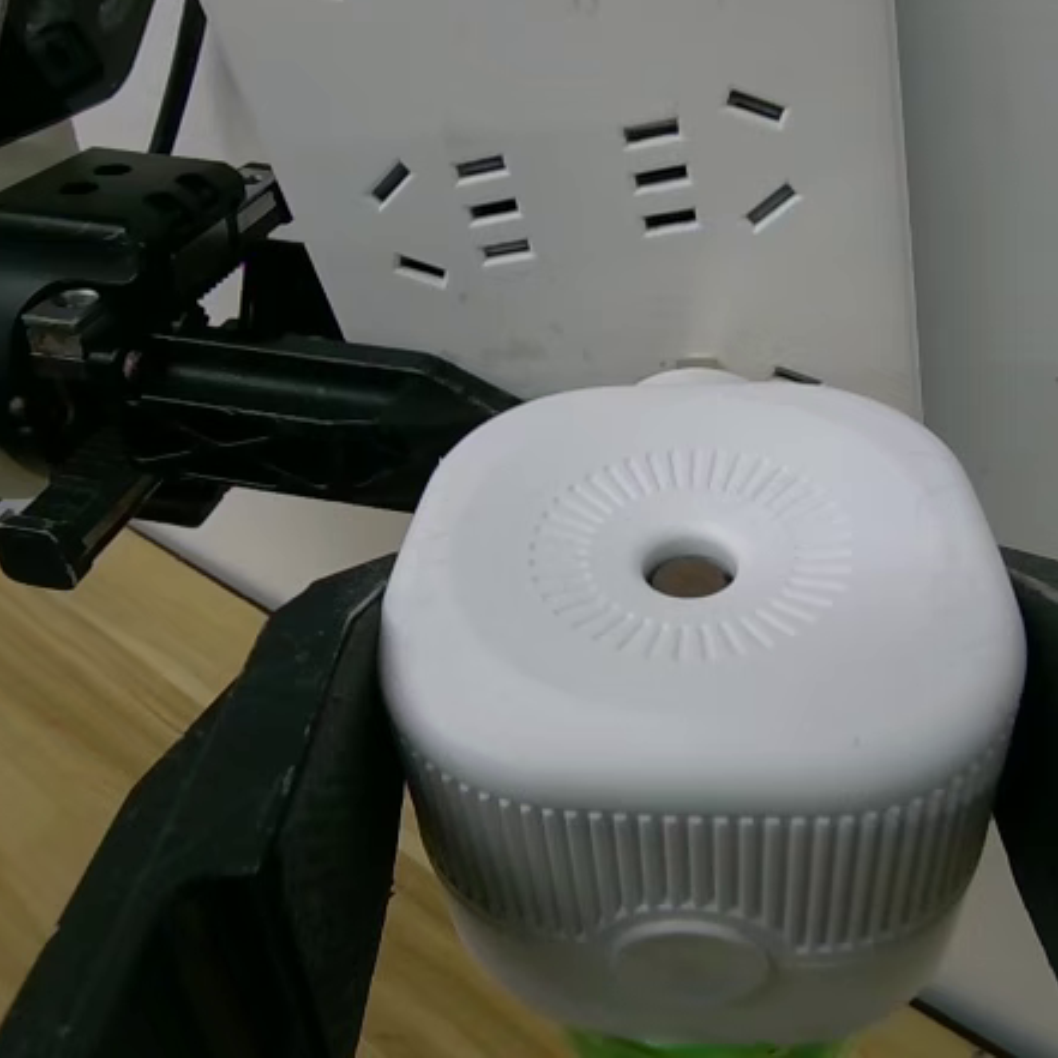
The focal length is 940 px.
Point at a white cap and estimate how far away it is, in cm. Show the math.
Position in the image: (706, 812)
Opposite edges: (392, 712), (1011, 712)
Size in pixels = 1011 − 392 = 619 px
Physical size ≈ 4.8 cm
Depth = focal length × physical size / size in pixels = 940 × 4.8 / 619 = 7.3 cm
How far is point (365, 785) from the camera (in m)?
0.077
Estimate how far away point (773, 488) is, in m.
0.090
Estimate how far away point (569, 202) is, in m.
0.128
